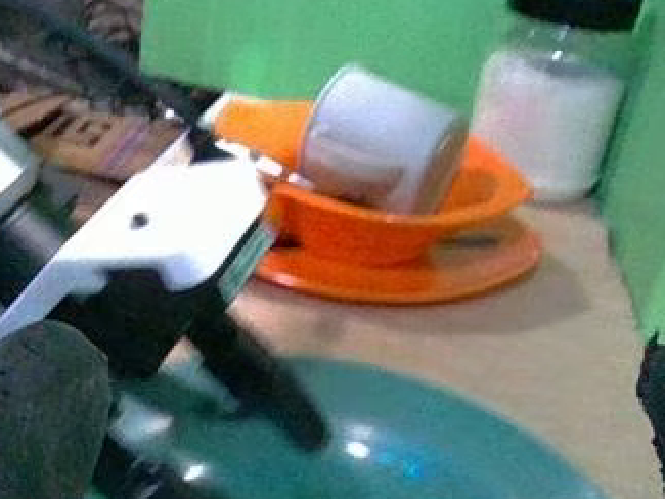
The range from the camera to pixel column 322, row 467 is 31.4 centimeters.
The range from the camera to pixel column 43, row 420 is 8.1 centimeters.
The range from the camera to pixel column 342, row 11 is 71.9 centimeters.
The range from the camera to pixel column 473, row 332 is 43.4 centimeters.
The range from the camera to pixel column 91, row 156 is 100.4 centimeters.
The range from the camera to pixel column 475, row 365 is 40.4 centimeters.
